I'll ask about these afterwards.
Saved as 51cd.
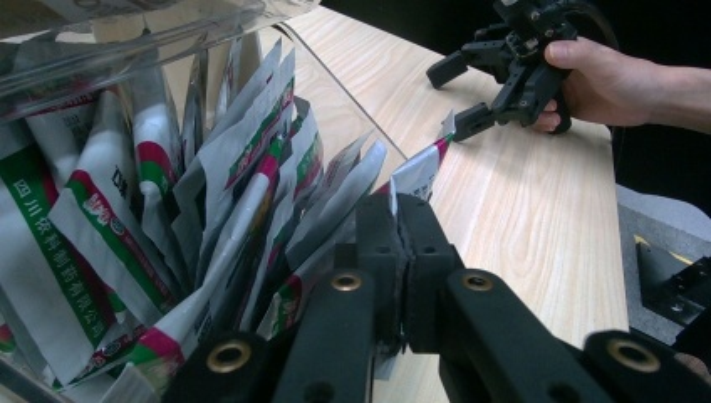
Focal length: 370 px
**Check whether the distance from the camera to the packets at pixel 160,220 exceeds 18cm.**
No.

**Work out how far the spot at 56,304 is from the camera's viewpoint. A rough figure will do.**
9cm.

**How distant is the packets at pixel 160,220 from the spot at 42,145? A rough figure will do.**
3cm.

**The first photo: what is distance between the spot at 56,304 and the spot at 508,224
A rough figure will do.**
26cm.

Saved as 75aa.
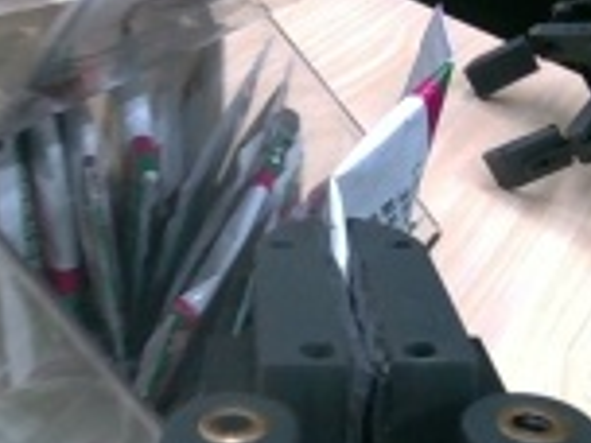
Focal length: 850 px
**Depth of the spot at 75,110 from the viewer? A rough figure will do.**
21cm.

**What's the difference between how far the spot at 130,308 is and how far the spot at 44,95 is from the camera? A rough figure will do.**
5cm.

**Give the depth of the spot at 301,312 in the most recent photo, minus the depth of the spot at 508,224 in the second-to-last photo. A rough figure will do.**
-18cm.

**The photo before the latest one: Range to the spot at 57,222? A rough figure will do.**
7cm.

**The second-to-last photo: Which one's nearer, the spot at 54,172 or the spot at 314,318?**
The spot at 314,318.

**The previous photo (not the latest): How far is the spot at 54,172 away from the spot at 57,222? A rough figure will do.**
3cm.

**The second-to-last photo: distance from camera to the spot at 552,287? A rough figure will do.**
23cm.

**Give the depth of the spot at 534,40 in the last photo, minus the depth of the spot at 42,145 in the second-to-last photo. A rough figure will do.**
41cm.

